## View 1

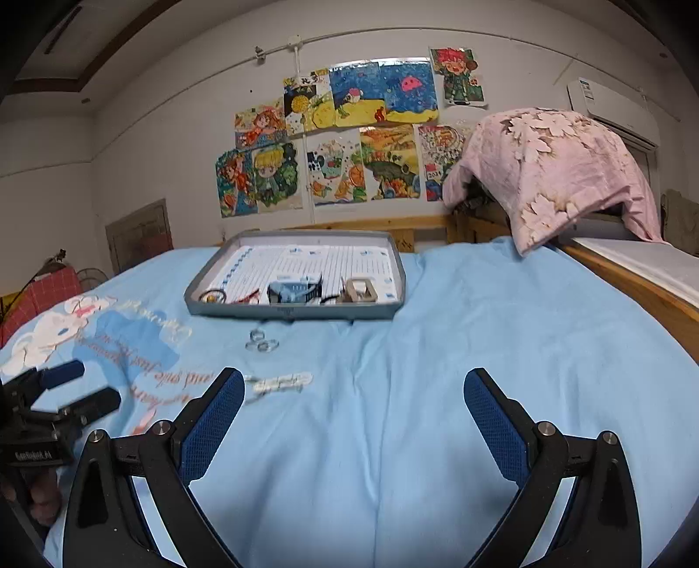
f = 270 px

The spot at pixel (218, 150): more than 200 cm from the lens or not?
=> no
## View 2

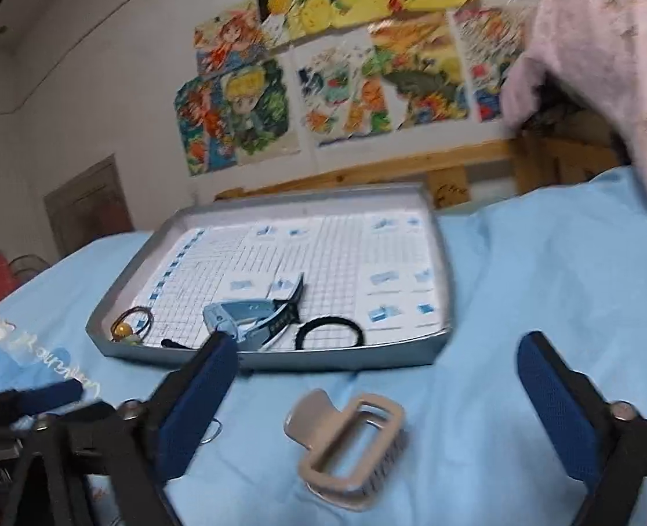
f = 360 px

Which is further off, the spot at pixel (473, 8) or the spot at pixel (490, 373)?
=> My answer is the spot at pixel (473, 8).
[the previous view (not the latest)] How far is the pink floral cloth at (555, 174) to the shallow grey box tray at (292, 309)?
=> It comes to 52.5 cm.
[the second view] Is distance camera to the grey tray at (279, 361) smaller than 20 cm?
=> no
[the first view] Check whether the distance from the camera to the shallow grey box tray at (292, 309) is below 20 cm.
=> no
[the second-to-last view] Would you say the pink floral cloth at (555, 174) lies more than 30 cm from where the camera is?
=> yes
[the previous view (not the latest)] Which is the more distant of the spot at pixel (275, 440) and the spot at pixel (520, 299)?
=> The spot at pixel (520, 299).
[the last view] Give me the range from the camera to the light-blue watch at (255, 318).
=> Close to 28.2 cm.
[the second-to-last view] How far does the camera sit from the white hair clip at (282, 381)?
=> Depth: 24.6 cm.
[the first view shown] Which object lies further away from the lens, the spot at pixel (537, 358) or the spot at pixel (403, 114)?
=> The spot at pixel (403, 114) is further.
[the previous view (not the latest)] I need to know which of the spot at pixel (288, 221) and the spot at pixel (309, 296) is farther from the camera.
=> The spot at pixel (288, 221) is deeper.
